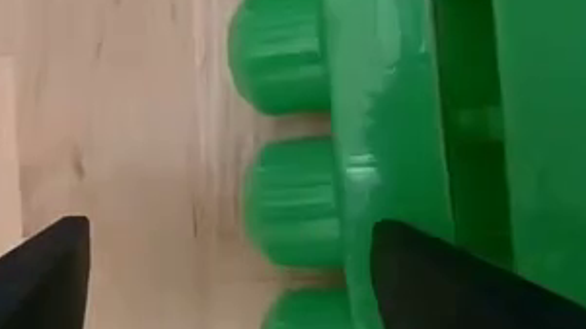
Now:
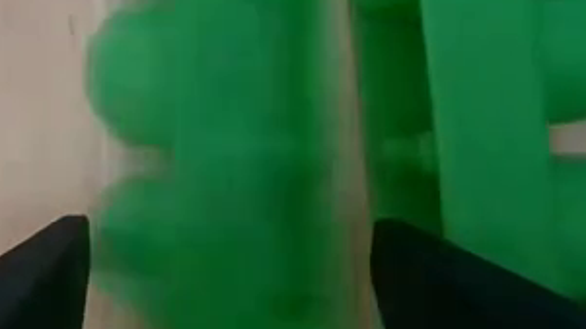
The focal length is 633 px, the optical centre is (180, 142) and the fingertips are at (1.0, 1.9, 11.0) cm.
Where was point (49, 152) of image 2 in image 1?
[156, 121]
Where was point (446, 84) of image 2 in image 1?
[511, 65]
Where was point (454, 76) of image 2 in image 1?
[519, 58]
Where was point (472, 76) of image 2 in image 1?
[536, 58]
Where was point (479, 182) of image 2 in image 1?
[542, 154]
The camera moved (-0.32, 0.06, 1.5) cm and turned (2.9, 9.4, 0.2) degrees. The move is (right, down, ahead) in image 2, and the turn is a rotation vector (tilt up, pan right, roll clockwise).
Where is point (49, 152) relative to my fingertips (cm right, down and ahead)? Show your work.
In image 1: (156, 121)
Lens distortion: small
With the camera's turn undone = (156, 121) rotated by (-2.9, -9.4, -0.2) degrees = (50, 153)
Parallax in x = 50 − 49 = 1 px, too small to triangulate
Depth by eye ≈ 12.9 cm
Right of the camera = (x − centre x) × depth / focal length = (49 − 180) × 12.9 / 633 = -2.7 cm
Down from the camera = (y − centre y) × depth / focal length = (152 − 142) × 12.9 / 633 = 0.2 cm
Offset = (right, down, depth) − fingertips = (-2.7, 0.2, 12.9) − (1.0, 1.9, 11.0) = (-3.7, -1.7, 1.9) cm
Would the fingertips close on that exact spot? no
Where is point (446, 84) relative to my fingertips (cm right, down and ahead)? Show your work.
In image 1: (511, 65)
Lens distortion: small
With the camera's turn undone = (511, 65) rotated by (-2.9, -9.4, -0.2) degrees = (387, 101)
Parallax in x = 387 − 446 = -59 px
Pixels from centre = 387 − 180 = 207 px
Depth = (focal length × move right − pixels from centre × move ahead) / parallax = (633 × (-0.32) − 207 × 1.5) / (-59) = (-202.56 − 310.5) / (-59) = -513.06 / (-59) = 8.7 cm
Right of the camera = (x − centre x) × depth / focal length = (446 − 180) × 8.7 / 633 = 3.7 cm
Down from the camera = (y − centre y) × depth / focal length = (84 − 142) × 8.7 / 633 = -0.8 cm
Offset = (right, down, depth) − fingertips = (3.7, -0.8, 8.7) − (1.0, 1.9, 11.0) = (2.7, -2.7, -2.3) cm
Would the fingertips close on that exact spot? no
